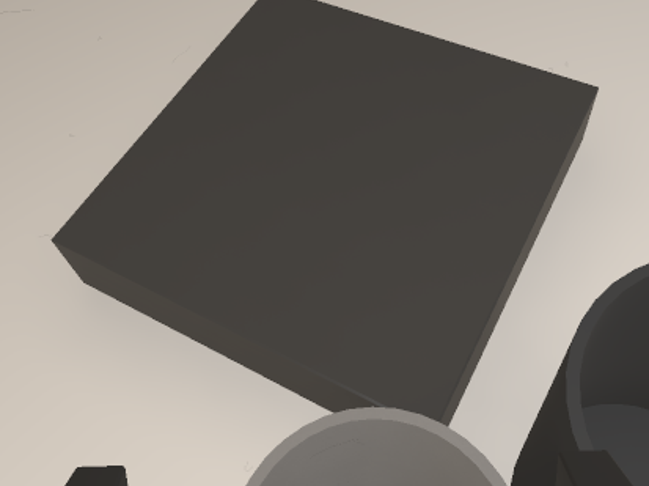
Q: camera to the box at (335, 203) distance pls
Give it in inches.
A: 10.9 in from the camera.
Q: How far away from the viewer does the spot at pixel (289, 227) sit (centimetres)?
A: The spot at pixel (289, 227) sits about 27.4 cm away.
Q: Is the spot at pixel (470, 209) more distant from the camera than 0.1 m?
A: yes
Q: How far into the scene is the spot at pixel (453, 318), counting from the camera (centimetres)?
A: The camera is 24.8 cm from the spot at pixel (453, 318).
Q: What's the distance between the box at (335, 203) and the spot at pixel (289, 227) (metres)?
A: Roughly 0.020 m.
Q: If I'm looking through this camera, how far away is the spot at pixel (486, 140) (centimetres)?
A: About 28.6 cm from the camera.
